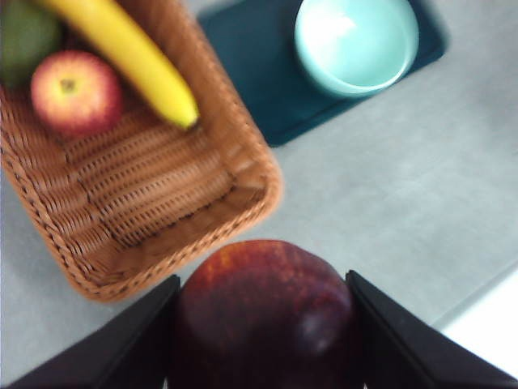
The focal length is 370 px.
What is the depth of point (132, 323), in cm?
8.9
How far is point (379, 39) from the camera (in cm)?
40.7
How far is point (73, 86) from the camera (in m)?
0.300
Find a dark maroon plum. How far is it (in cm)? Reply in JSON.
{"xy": [263, 311], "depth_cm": 8.7}
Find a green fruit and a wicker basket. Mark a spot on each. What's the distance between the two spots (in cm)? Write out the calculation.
Green fruit: at (24, 36), depth ≈ 31.2 cm
Wicker basket: at (146, 203), depth ≈ 36.5 cm
Gap in the image plane ≈ 16.7 cm
Depth gap = 36.5 - 31.2 = 5.3 cm
Total distance = √(gap in the image plane² + depth gap²) = √(16.7² + 5.3²) = 17.5 cm
